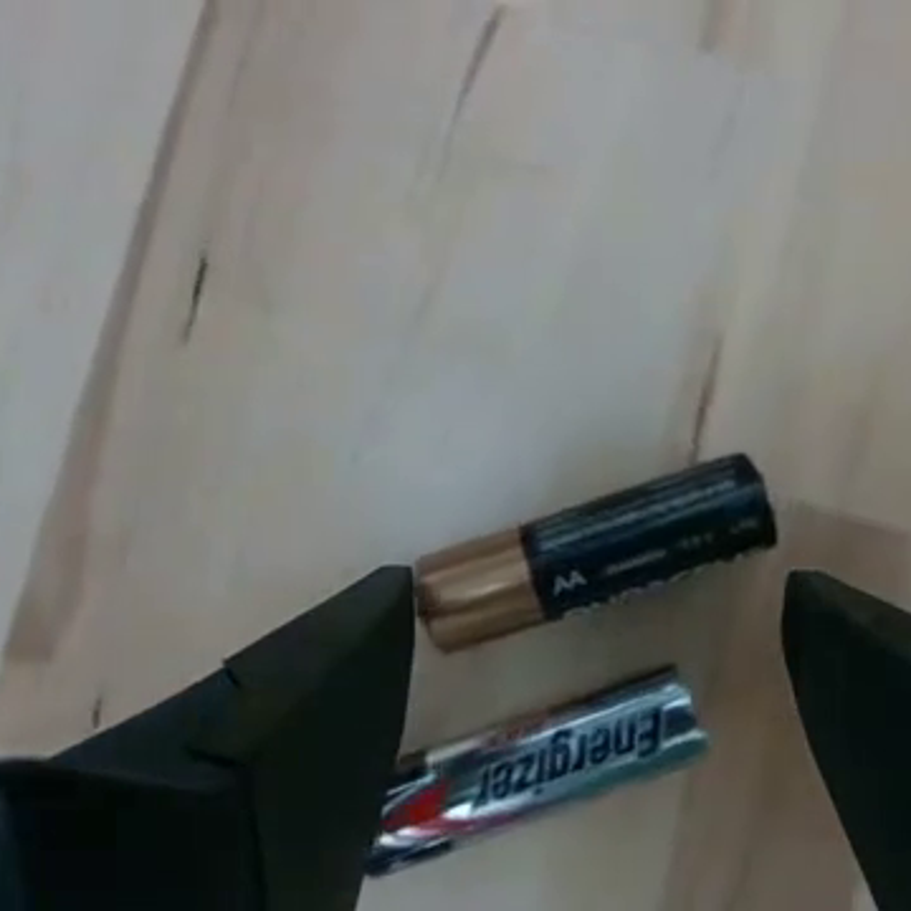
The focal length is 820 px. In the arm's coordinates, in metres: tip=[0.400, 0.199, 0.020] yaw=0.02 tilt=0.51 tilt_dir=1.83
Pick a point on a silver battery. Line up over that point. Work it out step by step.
Silver battery: pixel (540, 765)
Where the gripper would land: (605, 607)
Gap right in the picture ≈ -0.009 m
Gap up in the picture ≈ -0.022 m
Picture right, in the arm's axes = (cos(yaw), sin(yaw)) = (cos(0.02), sin(0.02)) = (1.000, 0.020)
Picture up, in the arm's axes = (-sin(yaw), cos(yaw)) = (-0.020, 1.000)
Move = gap right × picture right + gap up × picture up = -0.009 × (1.000, 0.020) + (-0.022) × (-0.020, 1.000) = (-0.009, -0.022) m
Goal = tip + move = (0.400, 0.199) + (-0.009, -0.022) = (0.391, 0.177) m
Length of the move = √((-0.009)² + (-0.022)²) = 0.024 m
Already lined up (within 0.02 m)? 0.024 ≥ 0.02, so no
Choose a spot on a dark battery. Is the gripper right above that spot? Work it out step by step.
Dark battery: pixel (595, 547)
Where the gripper would land: (605, 607)
Gap right in the picture ≈ -0.001 m
Gap up in the picture ≈ 0.008 m
Picture right, in the arm's axes = (cos(yaw), sin(yaw)) = (cos(0.02), sin(0.02)) = (1.000, 0.020)
Picture up, in the arm's axes = (-sin(yaw), cos(yaw)) = (-0.020, 1.000)
Move = gap right × picture right + gap up × picture up = -0.001 × (1.000, 0.020) + 0.008 × (-0.020, 1.000) = (-0.001, 0.008) m
Goal = tip + move = (0.400, 0.199) + (-0.001, 0.008) = (0.399, 0.207) m
Length of the move = √((-0.001)² + 0.008²) = 0.008 m
Lined up (within 0.02 m)? 0.008 < 0.02, so yes
